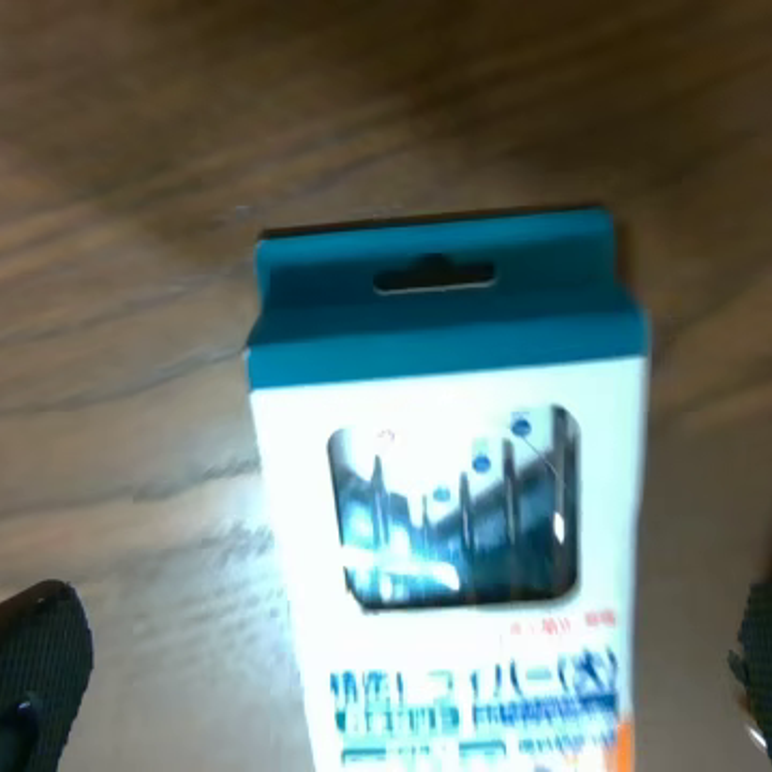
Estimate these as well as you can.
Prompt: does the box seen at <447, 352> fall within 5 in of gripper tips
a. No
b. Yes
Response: b. Yes

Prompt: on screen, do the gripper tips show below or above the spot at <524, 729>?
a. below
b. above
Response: b. above

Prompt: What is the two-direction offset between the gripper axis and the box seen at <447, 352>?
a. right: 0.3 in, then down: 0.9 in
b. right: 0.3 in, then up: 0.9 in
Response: b. right: 0.3 in, then up: 0.9 in

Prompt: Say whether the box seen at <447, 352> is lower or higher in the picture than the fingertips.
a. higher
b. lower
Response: a. higher

